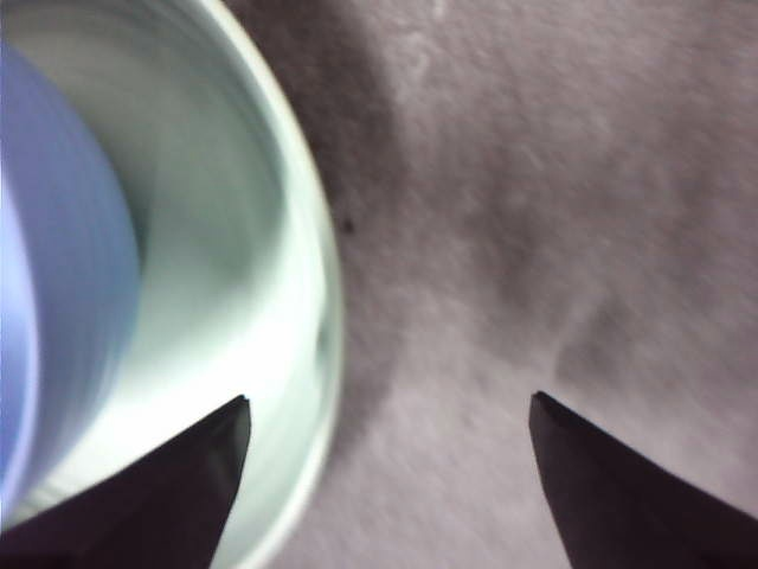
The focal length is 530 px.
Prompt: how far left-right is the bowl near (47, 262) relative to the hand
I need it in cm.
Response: 6.5 centimetres to the left

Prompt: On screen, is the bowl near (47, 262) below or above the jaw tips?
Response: above

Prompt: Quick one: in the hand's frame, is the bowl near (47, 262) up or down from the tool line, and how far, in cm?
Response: 3.9 centimetres up

